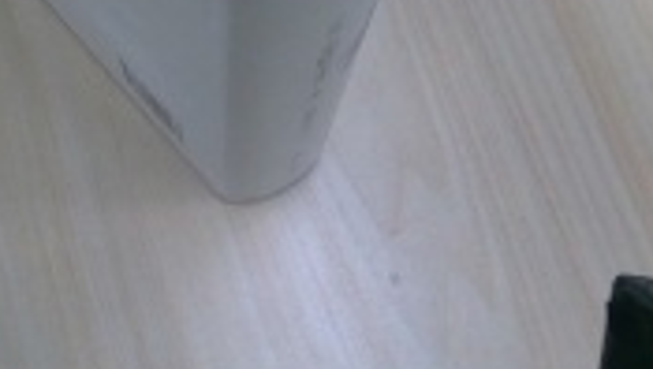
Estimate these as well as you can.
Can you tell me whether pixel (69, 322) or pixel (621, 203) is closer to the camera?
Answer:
Pixel (69, 322).
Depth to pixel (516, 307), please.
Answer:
About 10.2 inches.
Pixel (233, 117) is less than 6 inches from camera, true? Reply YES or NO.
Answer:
NO.
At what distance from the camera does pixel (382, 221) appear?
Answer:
About 10.2 inches.
